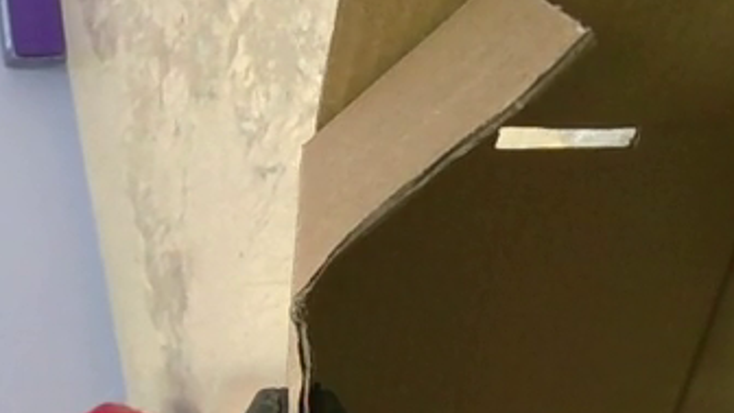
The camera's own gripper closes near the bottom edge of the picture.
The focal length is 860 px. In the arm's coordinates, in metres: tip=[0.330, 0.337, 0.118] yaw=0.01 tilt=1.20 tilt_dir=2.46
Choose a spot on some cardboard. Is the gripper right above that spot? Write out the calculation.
Cardboard: pixel (693, 348)
Where the gripper would land: (651, 347)
Offset right in the picture ≈ -0.002 m
Offset up in the picture ≈ -0.003 m
Picture right, in the arm's axes = (cos(yaw), sin(yaw)) = (cos(0.01), sin(0.01)) = (1.000, 0.010)
Picture up, in the arm's axes = (-sin(yaw), cos(yaw)) = (-0.010, 1.000)
Move = offset right · picture right + offset up · picture up = -0.002 · (1.000, 0.010) + (-0.003) · (-0.010, 1.000) = (-0.002, -0.003) m
New position = tip + move = (0.330, 0.337) + (-0.002, -0.003) = (0.328, 0.334) m
Distance to move = √((-0.002)² + (-0.003)²) = 0.004 m
Lined up (within 0.02 m)? 0.004 < 0.02, so yes
